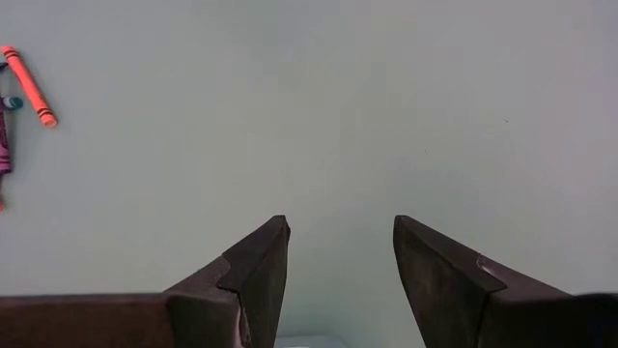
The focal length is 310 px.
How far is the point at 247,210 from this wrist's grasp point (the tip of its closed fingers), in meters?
0.133

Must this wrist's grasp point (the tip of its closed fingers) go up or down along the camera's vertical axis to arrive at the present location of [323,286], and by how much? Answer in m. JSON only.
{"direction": "down", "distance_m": 0.057}

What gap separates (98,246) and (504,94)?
0.324 metres

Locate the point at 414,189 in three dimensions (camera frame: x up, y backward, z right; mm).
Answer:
(-9, -226, 75)

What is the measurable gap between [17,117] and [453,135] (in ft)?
1.112

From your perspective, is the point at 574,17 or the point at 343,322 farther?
the point at 574,17

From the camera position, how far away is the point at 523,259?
0.697ft

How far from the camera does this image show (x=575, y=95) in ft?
0.762

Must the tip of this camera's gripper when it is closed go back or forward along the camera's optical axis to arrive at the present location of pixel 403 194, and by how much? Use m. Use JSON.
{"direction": "forward", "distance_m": 0.117}

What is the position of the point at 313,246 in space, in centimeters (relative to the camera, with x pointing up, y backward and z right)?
(-5.0, -22.3, 0.1)

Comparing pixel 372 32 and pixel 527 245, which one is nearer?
pixel 527 245

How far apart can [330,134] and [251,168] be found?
0.212 ft

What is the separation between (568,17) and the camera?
24.4 cm

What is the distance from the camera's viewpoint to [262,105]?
0.794 ft

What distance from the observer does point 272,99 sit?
0.796 ft

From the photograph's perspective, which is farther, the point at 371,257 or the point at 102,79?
the point at 102,79

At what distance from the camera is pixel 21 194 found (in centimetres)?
23.6

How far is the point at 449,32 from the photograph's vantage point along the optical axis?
0.809 feet

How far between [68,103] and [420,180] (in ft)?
0.922

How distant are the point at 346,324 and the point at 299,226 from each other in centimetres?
7.3

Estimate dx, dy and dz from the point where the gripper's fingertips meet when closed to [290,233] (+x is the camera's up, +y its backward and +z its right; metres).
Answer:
(-0.020, -0.110, -0.025)

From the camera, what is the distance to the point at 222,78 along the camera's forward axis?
24.7 cm

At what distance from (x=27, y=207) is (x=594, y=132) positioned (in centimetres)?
42.5

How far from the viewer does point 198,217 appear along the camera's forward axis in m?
0.230

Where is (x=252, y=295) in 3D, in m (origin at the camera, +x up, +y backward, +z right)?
(-0.025, -0.066, -0.012)
